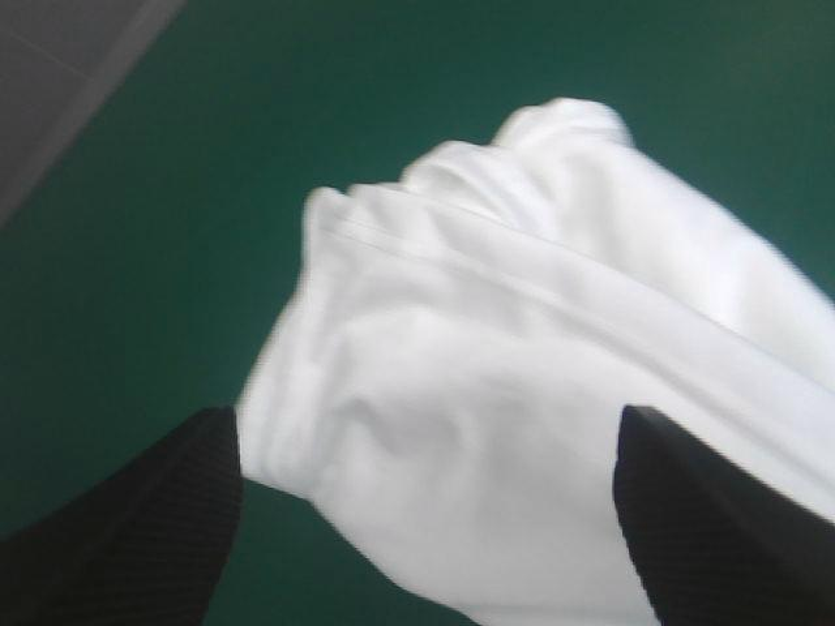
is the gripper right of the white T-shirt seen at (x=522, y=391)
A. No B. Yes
A
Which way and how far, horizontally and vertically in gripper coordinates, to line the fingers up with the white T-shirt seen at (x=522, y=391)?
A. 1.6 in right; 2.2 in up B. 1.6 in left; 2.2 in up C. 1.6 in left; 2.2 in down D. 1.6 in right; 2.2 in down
D
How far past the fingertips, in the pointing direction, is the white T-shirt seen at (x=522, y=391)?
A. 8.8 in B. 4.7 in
B
